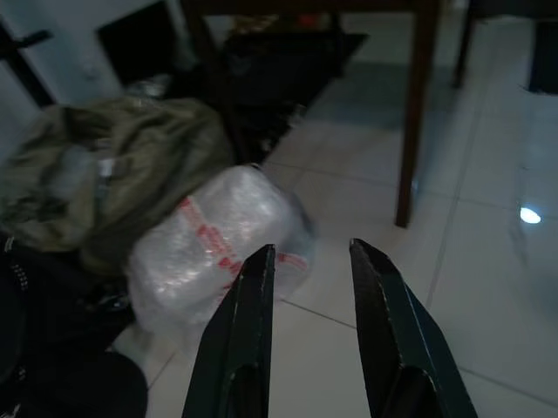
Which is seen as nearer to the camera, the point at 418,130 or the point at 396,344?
the point at 396,344

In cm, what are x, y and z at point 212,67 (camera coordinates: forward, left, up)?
(104.5, 20.6, 41.4)

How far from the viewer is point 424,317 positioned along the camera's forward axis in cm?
7.7

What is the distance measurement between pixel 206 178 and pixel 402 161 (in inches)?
21.33

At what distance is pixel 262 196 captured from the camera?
3.014 ft

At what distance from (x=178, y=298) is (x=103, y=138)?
51.2 cm

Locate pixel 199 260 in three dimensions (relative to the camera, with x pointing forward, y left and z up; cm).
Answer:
(86.1, 20.1, -12.6)

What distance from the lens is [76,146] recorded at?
37.91 inches

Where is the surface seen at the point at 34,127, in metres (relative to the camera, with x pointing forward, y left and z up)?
(0.932, 0.650, 0.212)

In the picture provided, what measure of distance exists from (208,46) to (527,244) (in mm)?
1074

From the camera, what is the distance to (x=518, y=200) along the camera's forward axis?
44.59 inches

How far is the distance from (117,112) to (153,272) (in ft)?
1.620

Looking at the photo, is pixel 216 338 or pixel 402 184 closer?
pixel 216 338

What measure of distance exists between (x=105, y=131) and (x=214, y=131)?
301 millimetres

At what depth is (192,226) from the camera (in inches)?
35.69

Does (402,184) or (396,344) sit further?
(402,184)

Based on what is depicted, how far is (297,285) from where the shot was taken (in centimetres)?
110.7

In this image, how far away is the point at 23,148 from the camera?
910 millimetres

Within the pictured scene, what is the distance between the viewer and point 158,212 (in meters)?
0.930

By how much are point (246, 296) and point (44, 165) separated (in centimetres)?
100.3

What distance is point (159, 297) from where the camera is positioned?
0.834 m
